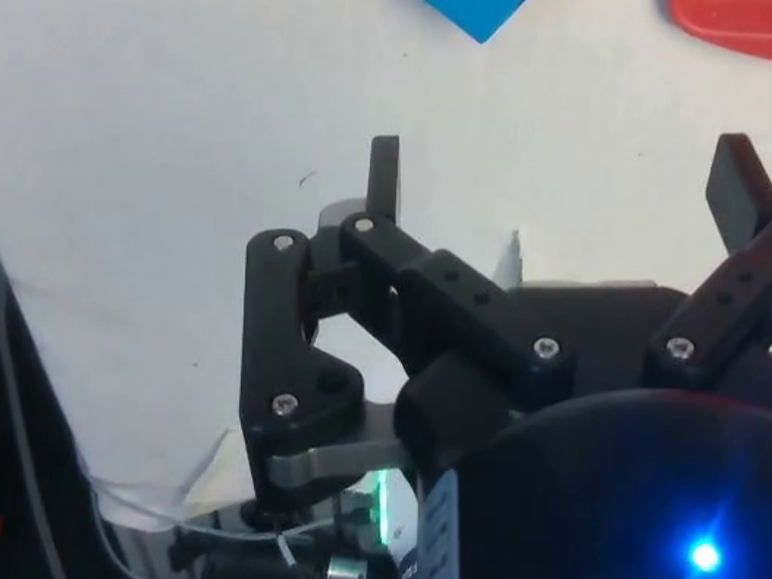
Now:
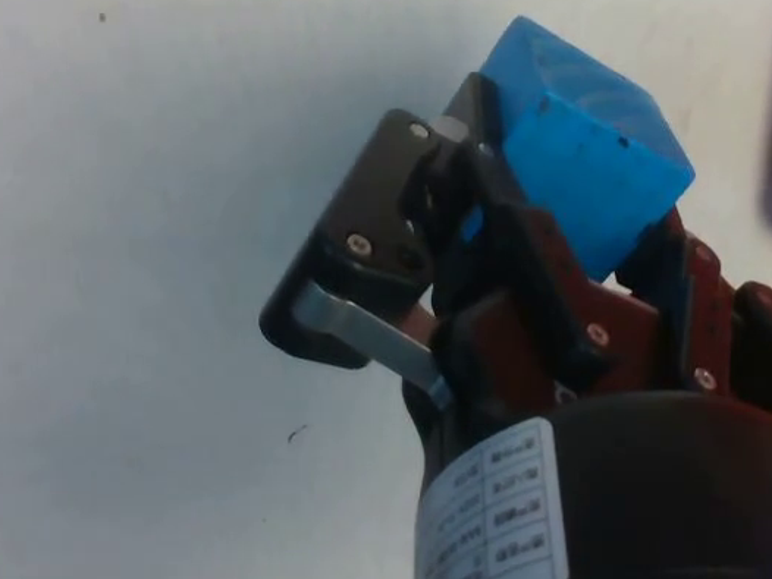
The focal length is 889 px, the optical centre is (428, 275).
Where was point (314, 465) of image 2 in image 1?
[317, 204]
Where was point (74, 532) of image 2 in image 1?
[132, 253]
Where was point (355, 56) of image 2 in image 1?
out of view
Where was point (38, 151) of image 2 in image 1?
out of view
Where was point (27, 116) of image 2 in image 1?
out of view
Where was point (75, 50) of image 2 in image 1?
out of view
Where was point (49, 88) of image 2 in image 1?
out of view
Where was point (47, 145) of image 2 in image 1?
out of view
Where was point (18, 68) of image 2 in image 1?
out of view
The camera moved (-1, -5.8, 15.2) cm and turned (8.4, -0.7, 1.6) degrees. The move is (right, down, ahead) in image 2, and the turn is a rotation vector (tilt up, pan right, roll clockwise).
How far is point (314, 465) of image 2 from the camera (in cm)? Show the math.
In image 1: (317, 204)
Lens distortion: small
Without the rotation = (317, 204) rotated by (-8.4, 0.7, -1.6) degrees = (328, 338)
Parallax in y = 338 - 465 = -127 px
Pixels from centre = 338 - 275 = 63 px
Depth = (focal length * move down - pixels from centre * move ahead) / parallax = (889 * (-5.8) - 63 * 15.2) / (-127) = (-5156.2 - 957.6) / (-127) = -6113.8 / (-127) = 48.1 cm
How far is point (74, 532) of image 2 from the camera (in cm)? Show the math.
In image 1: (132, 253)
Lens distortion: small
Without the rotation = (132, 253) rotated by (-8.4, 0.7, -1.6) degrees = (143, 392)
Parallax in y = 392 - 532 = -140 px
Pixels from centre = 392 - 275 = 117 px
Depth = (focal length * move down - pixels from centre * move ahead) / parallax = (889 * (-5.8) - 117 * 15.2) / (-140) = (-5156.2 - 1778.4) / (-140) = -6934.6 / (-140) = 49.5 cm
